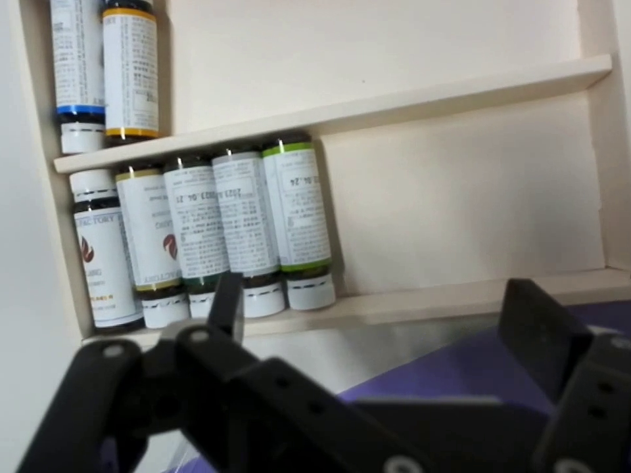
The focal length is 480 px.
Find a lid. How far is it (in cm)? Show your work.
Position in the image: (310, 293)
Opposite edges: (288, 296), (334, 290)
Apparent size = √((334 - 288)² + (296 - 290)²) = 46 px
True size ≈ 2.2 cm
Distance = focal length × true size / apparent size = 480 × 2.2 / 46 = 23.0 cm
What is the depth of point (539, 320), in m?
0.137
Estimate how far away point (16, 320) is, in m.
0.268
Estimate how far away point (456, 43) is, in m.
0.218
